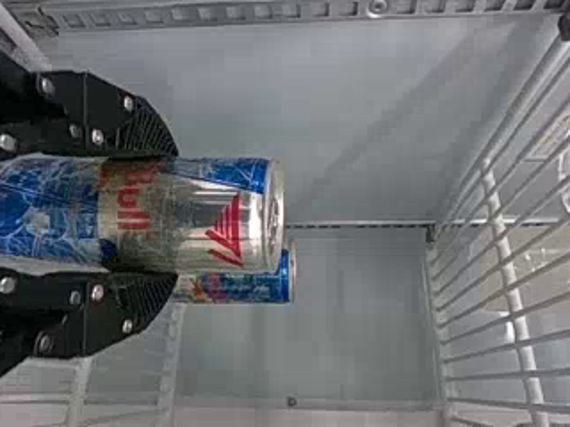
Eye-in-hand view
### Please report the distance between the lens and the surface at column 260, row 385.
About 414 millimetres from the camera.

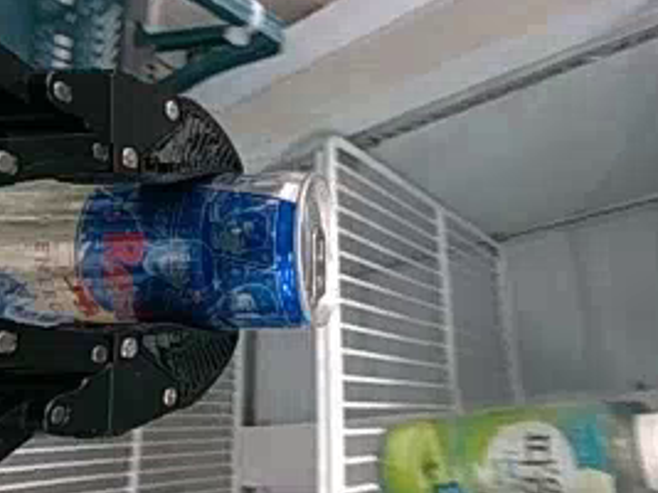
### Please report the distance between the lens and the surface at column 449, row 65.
About 331 millimetres from the camera.

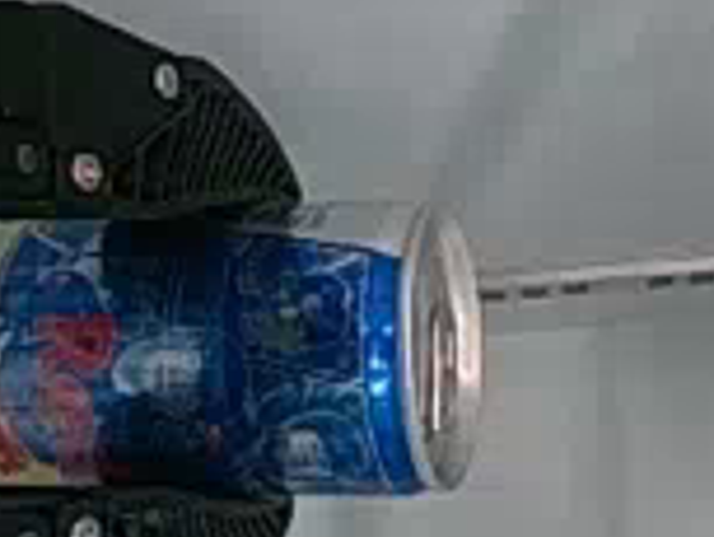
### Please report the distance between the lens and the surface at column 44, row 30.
About 137 millimetres from the camera.

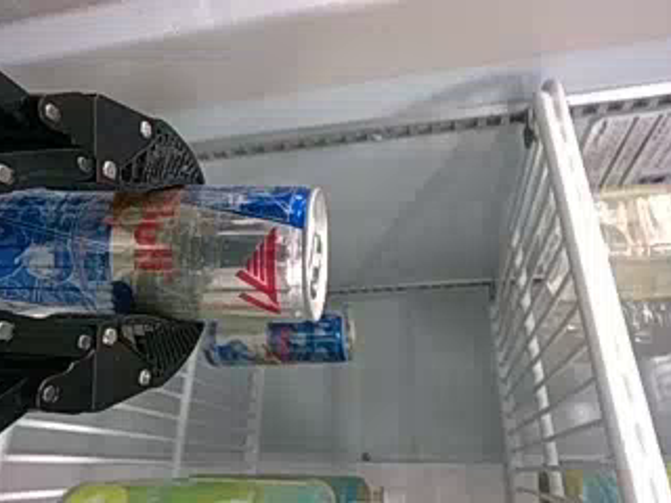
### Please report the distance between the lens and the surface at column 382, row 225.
About 411 millimetres from the camera.

